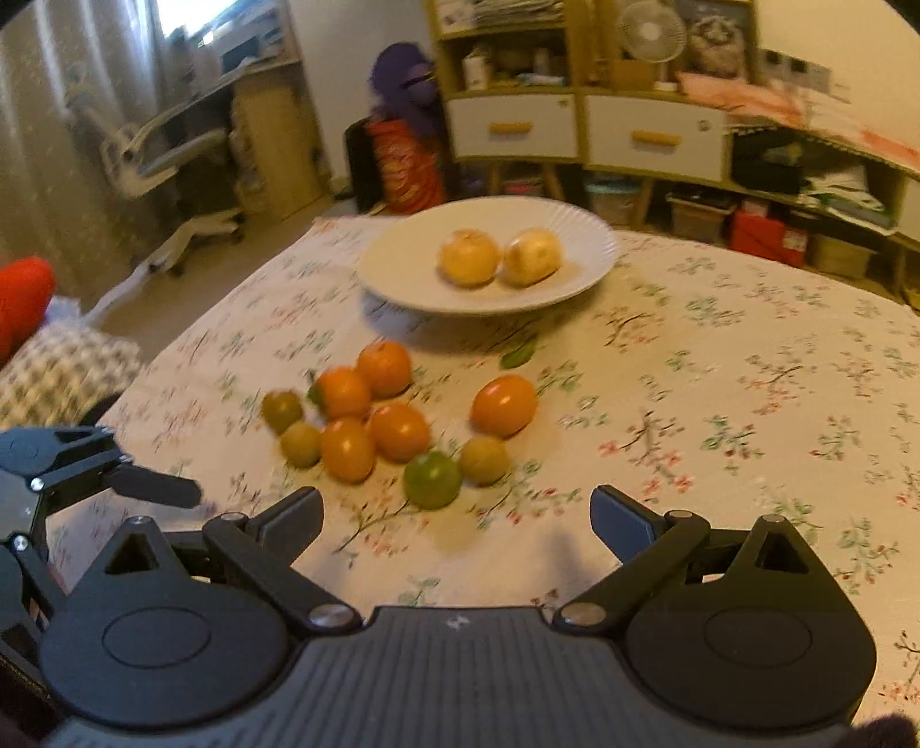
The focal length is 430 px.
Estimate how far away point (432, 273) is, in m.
0.37
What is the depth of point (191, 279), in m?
1.43
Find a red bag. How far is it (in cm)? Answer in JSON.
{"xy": [410, 175], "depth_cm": 129.3}
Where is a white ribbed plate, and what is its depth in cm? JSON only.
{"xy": [397, 268], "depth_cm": 35.5}
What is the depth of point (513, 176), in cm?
116.0
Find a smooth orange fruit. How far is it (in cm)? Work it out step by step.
Pixel: (384, 365)
Opposite edges: (371, 344), (402, 391)
Span in pixels = √((402 - 371)² + (391 - 344)²) = 56 px
Real span ≈ 3.7 cm
Distance from the camera = focal length · real span / span in pixels = 430 · 3.7 / 56 = 28.4 cm
